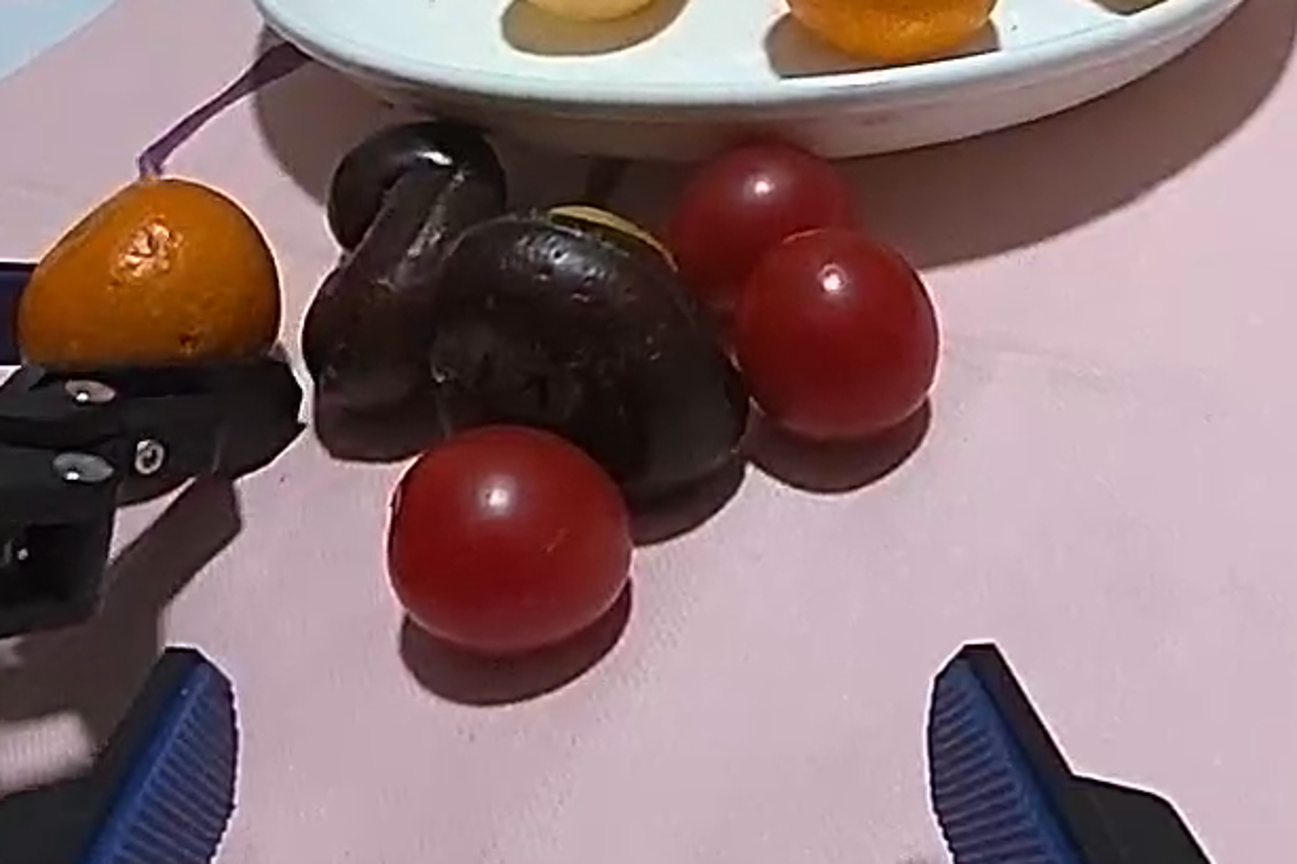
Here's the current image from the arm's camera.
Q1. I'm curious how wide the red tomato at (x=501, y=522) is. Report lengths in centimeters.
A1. 3.1

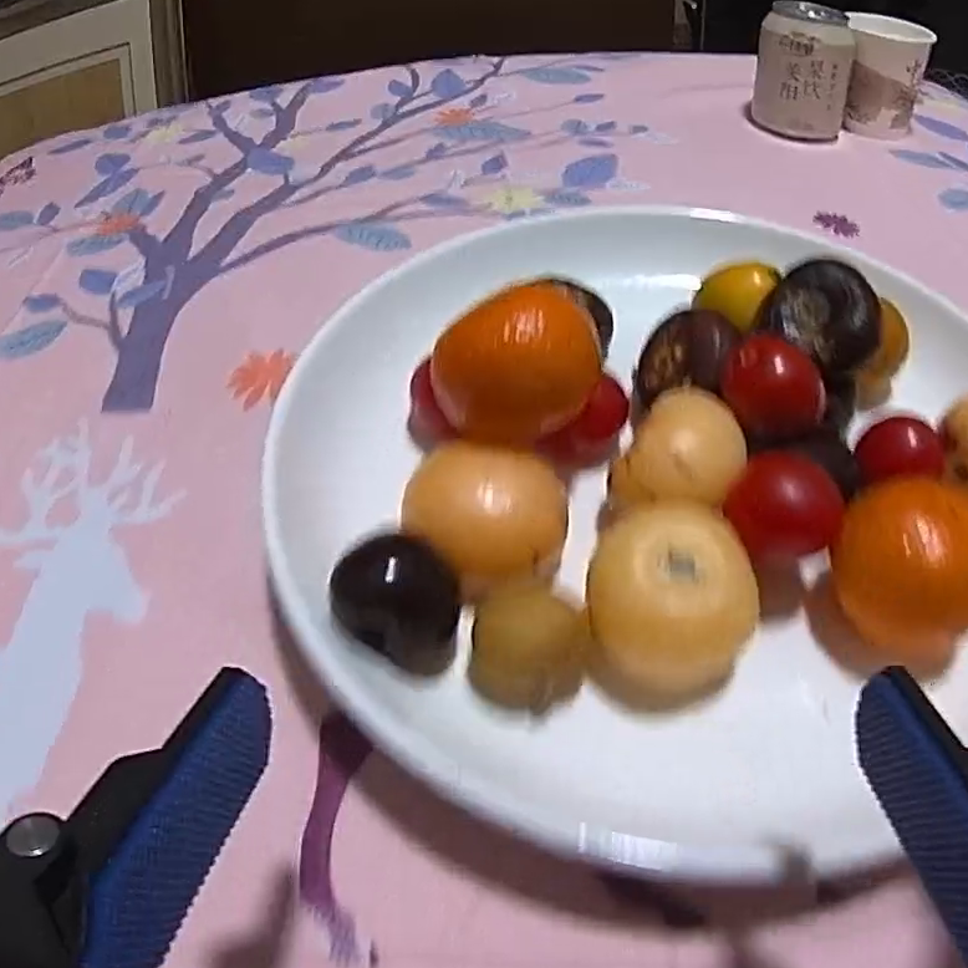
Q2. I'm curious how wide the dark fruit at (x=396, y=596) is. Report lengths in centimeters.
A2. 3.1

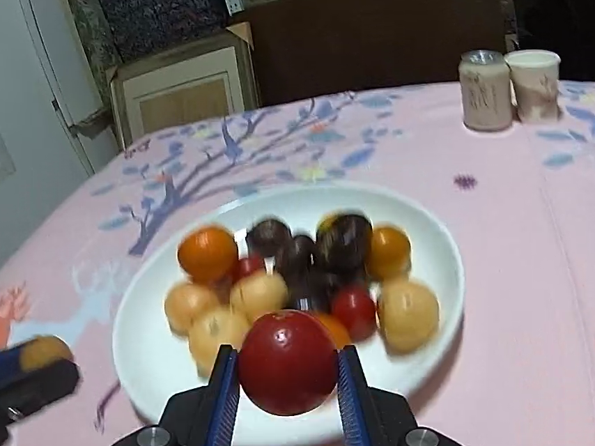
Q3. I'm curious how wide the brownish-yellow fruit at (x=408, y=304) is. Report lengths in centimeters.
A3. 3.6

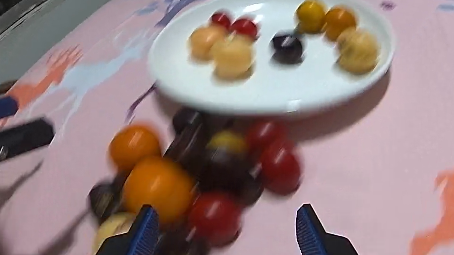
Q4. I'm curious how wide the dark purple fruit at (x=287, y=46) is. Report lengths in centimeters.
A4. 2.9

